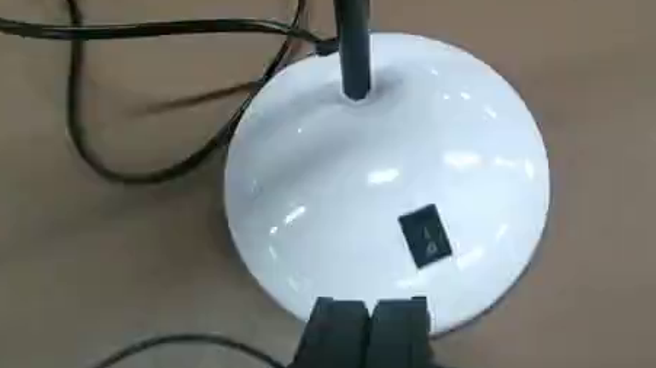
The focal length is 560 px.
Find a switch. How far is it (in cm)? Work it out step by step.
Location: (425, 237)
Opposite edges: (416, 210), (435, 261)
Size in pixels = sqrt((435 - 416)**2 + (261 - 210)**2) = 54 px
Actual size ~ 2.1 cm
Distance from the camera = focal length * actual size / size in pixels = 560 * 2.1 / 54 = 21.8 cm
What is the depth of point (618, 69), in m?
0.27
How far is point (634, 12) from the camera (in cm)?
28.7
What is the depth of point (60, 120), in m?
0.25
